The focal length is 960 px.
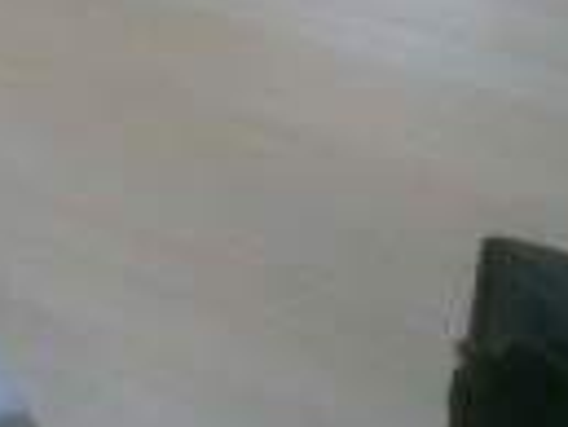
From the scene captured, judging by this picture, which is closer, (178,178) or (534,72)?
(178,178)

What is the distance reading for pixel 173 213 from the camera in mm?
167

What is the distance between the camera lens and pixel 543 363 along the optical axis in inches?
3.41

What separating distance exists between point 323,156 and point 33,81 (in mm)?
58

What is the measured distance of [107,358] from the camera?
0.149 m

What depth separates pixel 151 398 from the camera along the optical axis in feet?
0.479

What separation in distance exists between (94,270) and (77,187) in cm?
1.8

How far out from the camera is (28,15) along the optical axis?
19.4cm

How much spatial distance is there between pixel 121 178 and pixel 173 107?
0.063ft

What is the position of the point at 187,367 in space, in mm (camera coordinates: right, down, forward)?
(-15, 24, 150)

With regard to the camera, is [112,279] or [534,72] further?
[534,72]

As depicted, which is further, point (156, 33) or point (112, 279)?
point (156, 33)

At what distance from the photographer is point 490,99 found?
0.188 meters

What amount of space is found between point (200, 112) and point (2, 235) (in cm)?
4.5

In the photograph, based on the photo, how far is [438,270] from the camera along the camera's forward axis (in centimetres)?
16.5

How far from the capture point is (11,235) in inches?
6.34

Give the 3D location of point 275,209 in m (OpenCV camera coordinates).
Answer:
(-0.002, -0.001, 0.169)

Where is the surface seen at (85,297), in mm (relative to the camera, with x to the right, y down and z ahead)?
(-33, 14, 155)

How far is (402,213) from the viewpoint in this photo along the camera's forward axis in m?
0.171

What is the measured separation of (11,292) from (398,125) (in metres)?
0.077
